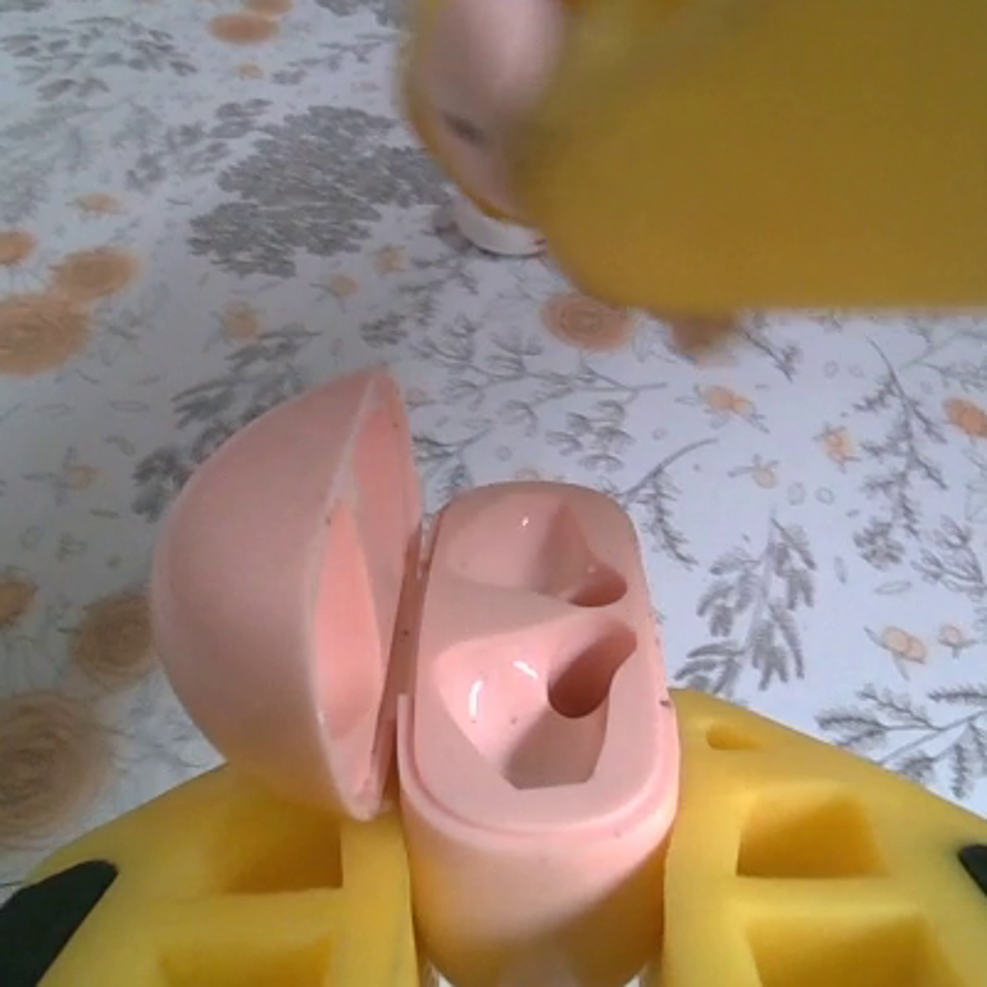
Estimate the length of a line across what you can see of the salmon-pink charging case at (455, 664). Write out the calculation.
Actual size: about 4.5 cm
Edge pixels: (228, 442), (660, 865)
Apparent size = sqrt((660 - 228)^2 + (865 - 442)^2) = 605 px
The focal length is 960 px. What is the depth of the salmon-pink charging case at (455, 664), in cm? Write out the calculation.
Distance from the camera = focal length * actual size / apparent size = 960 * 4.5 / 605 = 7.1 cm
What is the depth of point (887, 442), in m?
0.38
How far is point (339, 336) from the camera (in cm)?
37.9
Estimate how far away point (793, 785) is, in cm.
7.0
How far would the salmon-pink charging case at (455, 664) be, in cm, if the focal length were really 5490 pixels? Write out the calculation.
Distance from the camera = focal length * actual size / apparent size = 5490 * 4.5 / 605 = 40.8 cm
